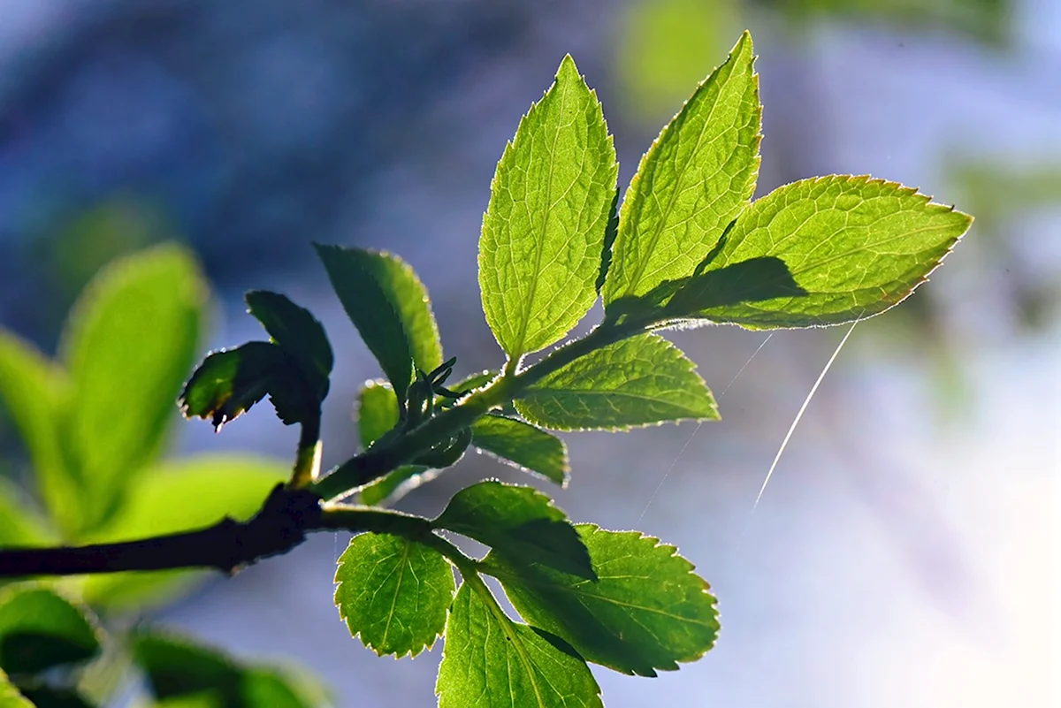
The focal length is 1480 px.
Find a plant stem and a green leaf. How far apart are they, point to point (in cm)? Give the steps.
Plant stem: at (462, 414), depth ≈ 15.1 cm
Green leaf: at (546, 218), depth ≈ 15.2 cm
Difference across the image ≈ 2.2 cm
Depth difference = 15.2 - 15.1 = 0.1 cm
Distance = √(difference across the image² + depth difference²) = √(2.2² + 0.1²) = 2.2 cm
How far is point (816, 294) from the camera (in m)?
0.148
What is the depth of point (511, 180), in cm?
15.2
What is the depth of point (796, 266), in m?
0.148
